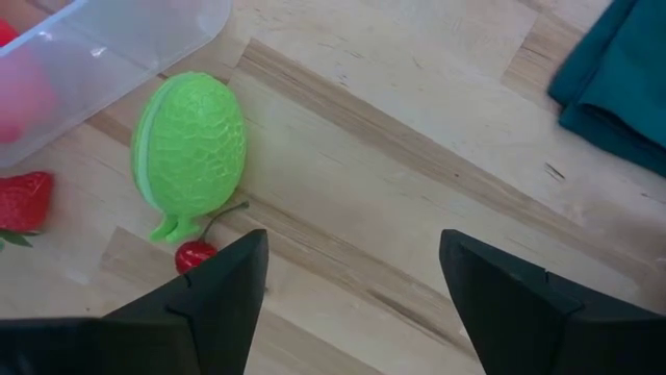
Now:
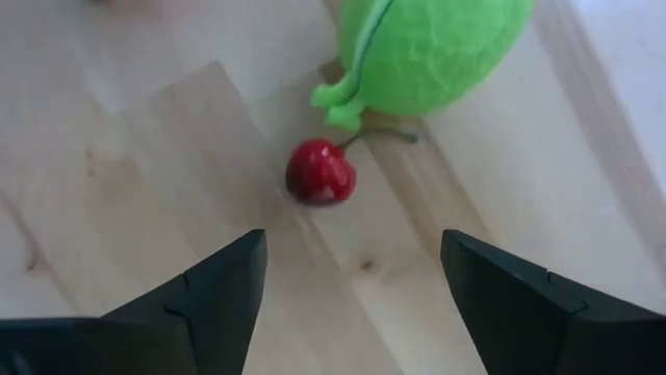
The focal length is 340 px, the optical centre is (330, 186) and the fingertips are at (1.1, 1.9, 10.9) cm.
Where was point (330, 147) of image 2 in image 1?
[189, 246]
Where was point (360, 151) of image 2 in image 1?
[219, 229]
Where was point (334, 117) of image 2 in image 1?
[172, 237]
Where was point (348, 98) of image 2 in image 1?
[174, 224]
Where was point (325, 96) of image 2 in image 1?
[157, 235]
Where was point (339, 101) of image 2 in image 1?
[168, 231]
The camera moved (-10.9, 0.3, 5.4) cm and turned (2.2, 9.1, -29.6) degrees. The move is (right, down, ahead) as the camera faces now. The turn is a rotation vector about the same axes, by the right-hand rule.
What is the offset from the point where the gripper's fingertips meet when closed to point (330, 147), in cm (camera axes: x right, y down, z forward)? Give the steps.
In image 1: (189, 246)
Lens distortion: small
With the camera's turn undone = (189, 246) rotated by (-2.2, -9.1, 29.6) degrees = (106, 165)
Parallax in x = 106 − 330 = -224 px
Pixels from centre = 106 − 330 = -224 px
Depth = (focal length × move right − pixels from centre × move ahead) / parallax = (340 × (-10.9) − (-224) × 5.4) / (-224) = (-3706 − (-1209.6)) / (-224) = -2496.4 / (-224) = 11.1 cm
Right of the camera = (x − centre x) × depth / focal length = (330 − 330) × 11.1 / 340 = 0.0 cm
Down from the camera = (y − centre y) × depth / focal length = (147 − 186) × 11.1 / 340 = -1.3 cm
Offset = (right, down, depth) − fingertips = (0.0, -1.3, 11.1) − (1.1, 1.9, 10.9) = (-1.1, -3.2, 0.2) cm
Between the fingers? no
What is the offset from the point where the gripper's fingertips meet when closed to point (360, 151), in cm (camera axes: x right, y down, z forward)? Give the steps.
In image 1: (219, 229)
Lens distortion: small
With the camera's turn undone = (219, 229) rotated by (-2.2, -9.1, 29.6) degrees = (146, 166)
Parallax in x = 146 − 360 = -214 px
Pixels from centre = 146 − 330 = -184 px
Depth = (focal length × move right − pixels from centre × move ahead) / parallax = (340 × (-10.9) − (-184) × 5.4) / (-214) = (-3706 − (-993.6)) / (-214) = -2712.4 / (-214) = 12.7 cm
Right of the camera = (x − centre x) × depth / focal length = (360 − 330) × 12.7 / 340 = 1.1 cm
Down from the camera = (y − centre y) × depth / focal length = (151 − 186) × 12.7 / 340 = -1.3 cm
Offset = (right, down, depth) − fingertips = (1.1, -1.3, 12.7) − (1.1, 1.9, 10.9) = (0.0, -3.2, 1.8) cm
Between the fingers? no
